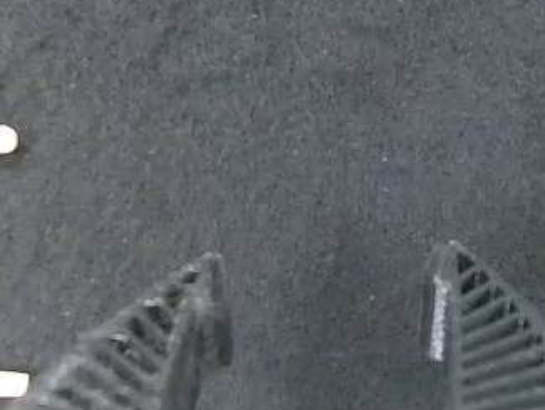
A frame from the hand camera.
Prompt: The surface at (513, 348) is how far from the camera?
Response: 10.5 centimetres

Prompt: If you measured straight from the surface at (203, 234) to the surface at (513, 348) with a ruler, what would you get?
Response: 7.7 centimetres

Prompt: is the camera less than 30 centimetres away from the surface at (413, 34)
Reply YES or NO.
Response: YES

